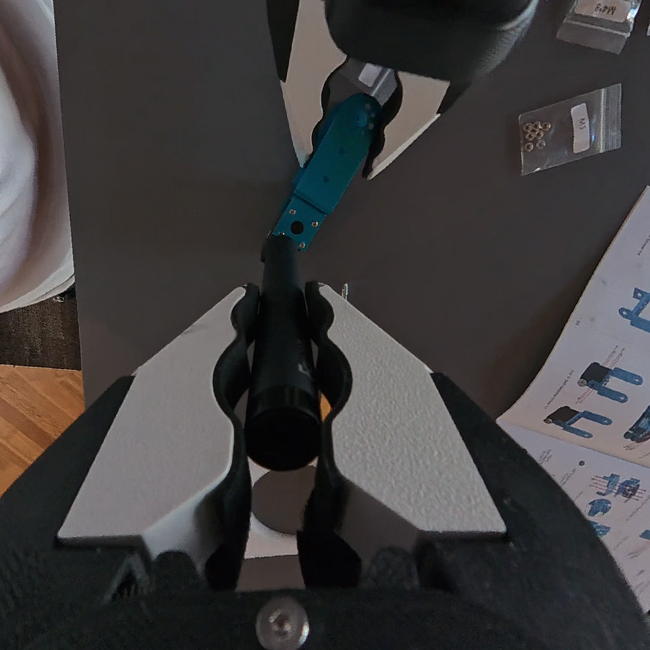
Prompt: camera to the black screwdriver at x=281, y=369 distance pls
Response: 10 centimetres

Prompt: Could you tell me how far apart point x=29, y=131 and the black screwdriver at x=281, y=369 really are?
Response: 31 centimetres

Prompt: camera distance: point x=579, y=99 less than point x=388, y=365? Yes or no?
Response: no

Prompt: How far away does point x=29, y=131 sit from the point where this was shot?
Response: 29 centimetres

Prompt: Looking at this photo, what's the depth of point x=16, y=88?
Response: 27 centimetres

